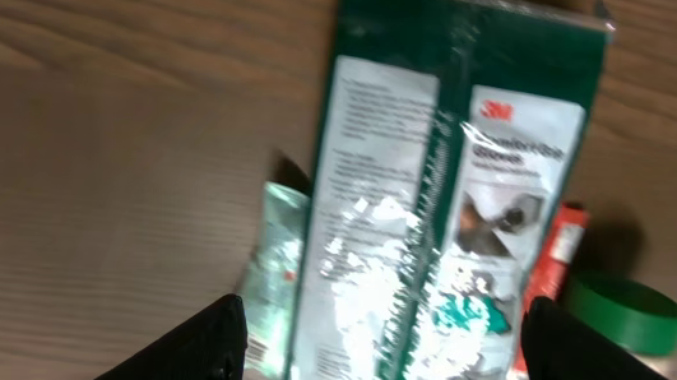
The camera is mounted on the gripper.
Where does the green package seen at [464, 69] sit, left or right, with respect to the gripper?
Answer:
Right
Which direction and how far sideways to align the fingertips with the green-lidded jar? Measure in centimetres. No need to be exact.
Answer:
Right by 14 centimeters
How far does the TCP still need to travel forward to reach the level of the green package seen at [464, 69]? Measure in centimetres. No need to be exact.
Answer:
14 centimeters
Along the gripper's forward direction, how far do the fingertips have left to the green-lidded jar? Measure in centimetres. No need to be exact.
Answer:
10 centimeters
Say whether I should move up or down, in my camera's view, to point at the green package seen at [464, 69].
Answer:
Up
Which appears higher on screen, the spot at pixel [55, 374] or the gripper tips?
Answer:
The gripper tips
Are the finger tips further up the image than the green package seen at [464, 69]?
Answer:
No
